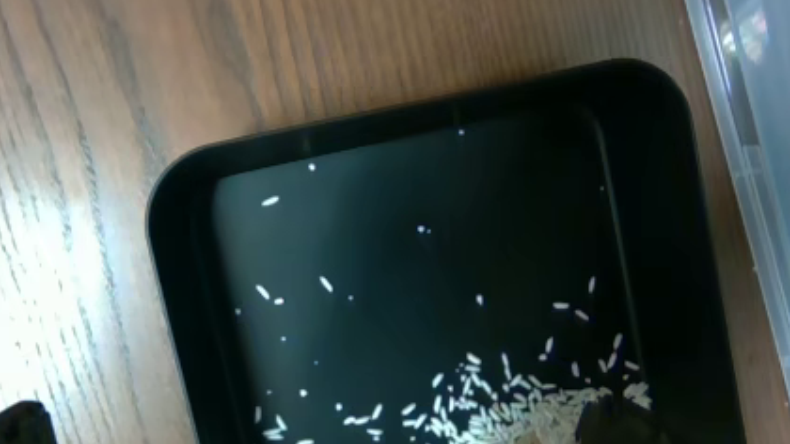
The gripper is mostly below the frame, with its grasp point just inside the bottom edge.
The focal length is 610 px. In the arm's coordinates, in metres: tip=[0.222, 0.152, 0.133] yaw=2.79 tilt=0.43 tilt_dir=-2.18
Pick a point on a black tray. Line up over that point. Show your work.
Black tray: at (542, 168)
Spot straight below the gripper: (269, 287)
Offset right in the image ≈ 0.109 m
Offset up in the image ≈ 0.048 m
Image right, in the arm's axes = (cos(yaw), sin(yaw)) = (cos(2.79), sin(2.79)) = (-0.939, 0.344)
Image up, in the arm's axes = (-sin(yaw), cos(yaw)) = (-0.344, -0.939)
Move = offset right × image right + offset up × image up = 0.109 × (-0.939, 0.344) + 0.048 × (-0.344, -0.939) = (-0.119, -0.008) m
Target = tip + move = (0.222, 0.152) + (-0.119, -0.008) = (0.103, 0.144) m
Length of the move = √((-0.119)² + (-0.008)²) = 0.119 m
Lined up before moving (within 0.02 m)? 0.119 ≥ 0.02, so no
